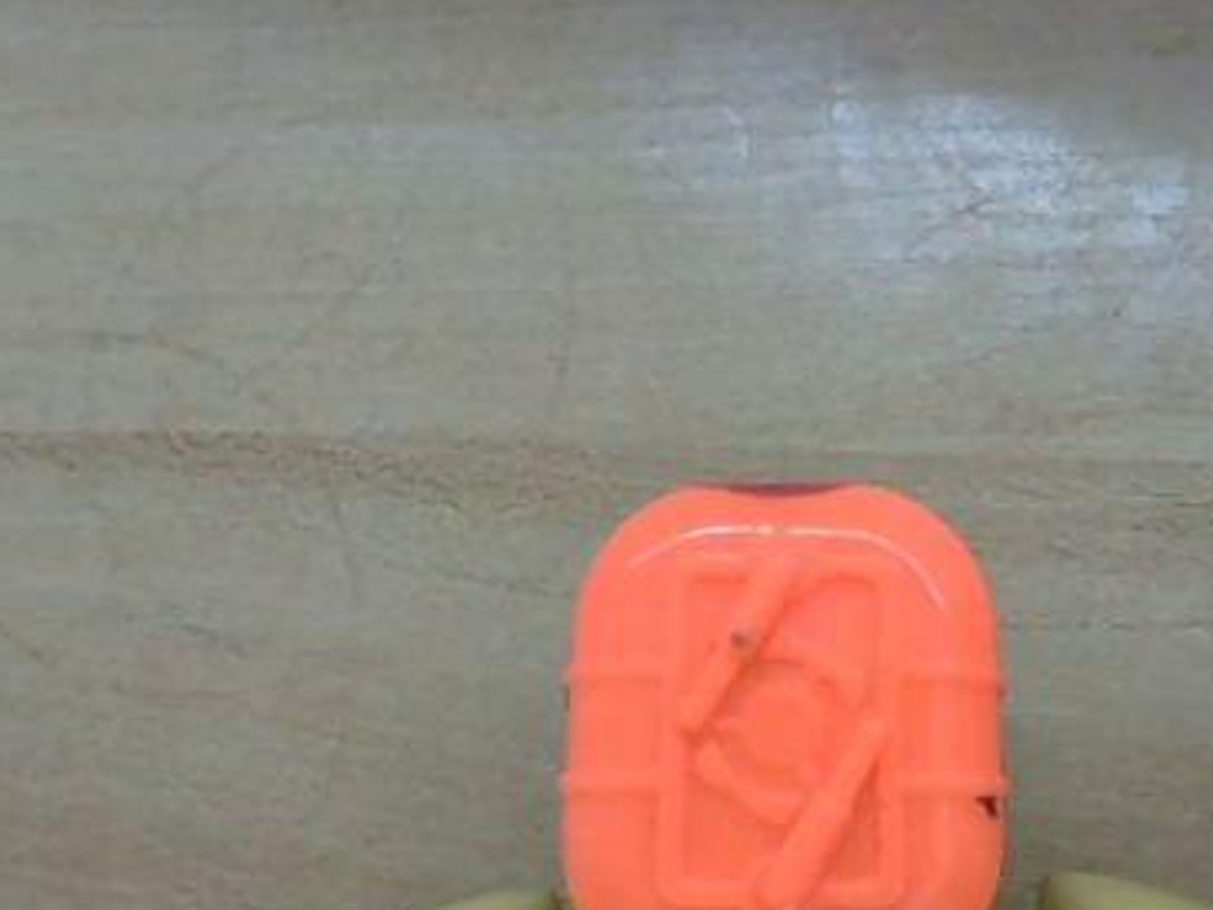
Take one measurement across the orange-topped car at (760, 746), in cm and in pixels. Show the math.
True span ≈ 2.4 cm
Edges: (571, 746), (998, 746)
Span in pixels = 998 − 571 = 427 px
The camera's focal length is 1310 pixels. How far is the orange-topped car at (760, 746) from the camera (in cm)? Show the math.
Distance from the camera = focal length × true span / span in pixels = 1310 × 2.4 / 427 = 7.4 cm
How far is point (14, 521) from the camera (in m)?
0.120
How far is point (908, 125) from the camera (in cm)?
12.0
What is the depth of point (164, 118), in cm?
13.1
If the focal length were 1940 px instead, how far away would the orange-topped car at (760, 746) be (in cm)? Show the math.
Distance from the camera = focal length × true span / span in pixels = 1940 × 2.4 / 427 = 10.9 cm
